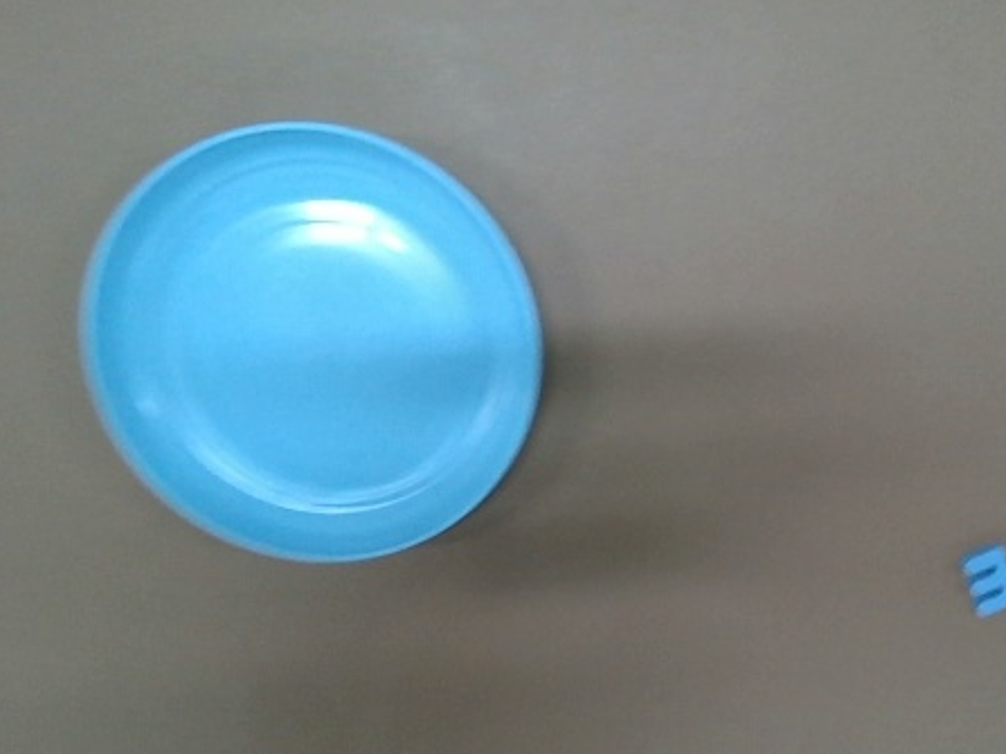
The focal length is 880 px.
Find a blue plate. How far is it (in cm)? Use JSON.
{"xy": [313, 331], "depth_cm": 40.4}
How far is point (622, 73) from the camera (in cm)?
39.1
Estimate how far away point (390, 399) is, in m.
0.41
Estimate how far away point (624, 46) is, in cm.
38.8
